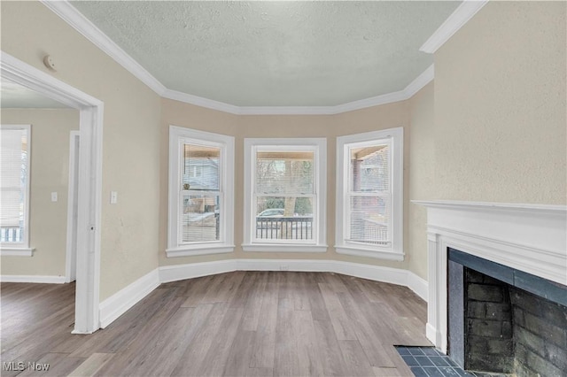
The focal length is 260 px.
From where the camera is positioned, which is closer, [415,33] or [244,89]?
[415,33]

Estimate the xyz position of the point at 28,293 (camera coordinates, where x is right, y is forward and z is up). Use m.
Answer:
(-3.06, 3.15, -1.26)

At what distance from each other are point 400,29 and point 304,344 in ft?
8.76

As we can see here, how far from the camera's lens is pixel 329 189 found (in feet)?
13.1

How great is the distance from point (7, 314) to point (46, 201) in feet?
5.08

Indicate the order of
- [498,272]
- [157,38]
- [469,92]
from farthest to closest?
[157,38] > [469,92] > [498,272]

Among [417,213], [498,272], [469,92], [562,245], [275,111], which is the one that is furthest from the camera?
[275,111]

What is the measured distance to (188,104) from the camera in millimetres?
3705

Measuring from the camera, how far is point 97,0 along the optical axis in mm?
1882

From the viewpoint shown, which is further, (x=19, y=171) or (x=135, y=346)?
(x=19, y=171)

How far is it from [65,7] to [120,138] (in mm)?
1099

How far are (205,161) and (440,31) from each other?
10.3ft

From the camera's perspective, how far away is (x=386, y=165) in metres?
3.64

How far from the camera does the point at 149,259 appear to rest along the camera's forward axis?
327 cm

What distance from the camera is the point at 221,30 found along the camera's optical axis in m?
2.17

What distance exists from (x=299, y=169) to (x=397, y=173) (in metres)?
1.40

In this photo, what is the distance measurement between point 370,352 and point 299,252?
6.85 feet

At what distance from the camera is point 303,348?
2.06 m

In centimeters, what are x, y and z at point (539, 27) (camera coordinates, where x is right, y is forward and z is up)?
(133, 136, 84)

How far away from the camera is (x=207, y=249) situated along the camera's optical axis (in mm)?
3820

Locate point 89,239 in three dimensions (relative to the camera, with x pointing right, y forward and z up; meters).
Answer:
(-1.70, 2.30, -0.45)

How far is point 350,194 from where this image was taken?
3.88 metres
